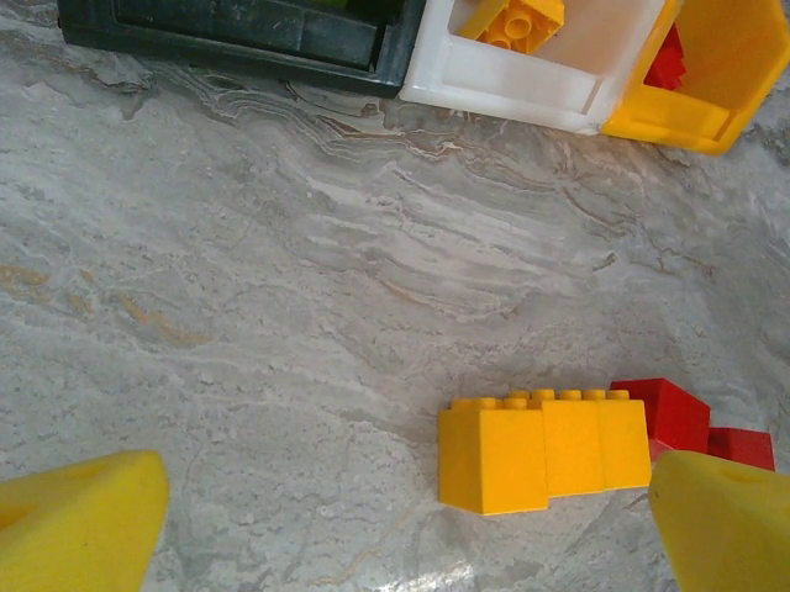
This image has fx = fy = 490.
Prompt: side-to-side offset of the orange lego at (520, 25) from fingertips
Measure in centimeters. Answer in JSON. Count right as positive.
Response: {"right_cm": 5.6}

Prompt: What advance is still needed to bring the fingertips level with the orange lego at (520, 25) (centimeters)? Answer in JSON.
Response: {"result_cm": 20.7}

